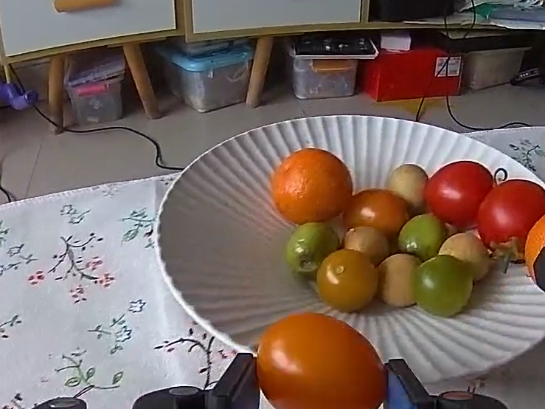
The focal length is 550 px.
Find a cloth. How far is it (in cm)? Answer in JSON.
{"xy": [18, 305], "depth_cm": 26.3}
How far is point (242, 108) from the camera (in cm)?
118.7
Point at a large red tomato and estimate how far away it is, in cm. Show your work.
Position in the image: (453, 195)
Edges: (442, 221), (471, 162)
Apparent size = √((471 − 442)² + (221 − 162)²) = 66 px
Actual size ≈ 3.5 cm
Distance = focal length × actual size ÷ apparent size = 550 × 3.5 ÷ 66 = 29.2 cm
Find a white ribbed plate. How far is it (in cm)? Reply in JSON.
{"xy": [223, 235], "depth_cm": 27.2}
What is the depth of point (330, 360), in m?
0.139
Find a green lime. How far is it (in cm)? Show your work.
Position in the image: (445, 278)
Edges: (442, 255), (442, 316)
Apparent size = 316 − 255 = 61 px
Actual size ≈ 2.7 cm
Distance = focal length × actual size ÷ apparent size = 550 × 2.7 ÷ 61 = 24.3 cm
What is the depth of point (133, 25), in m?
0.974
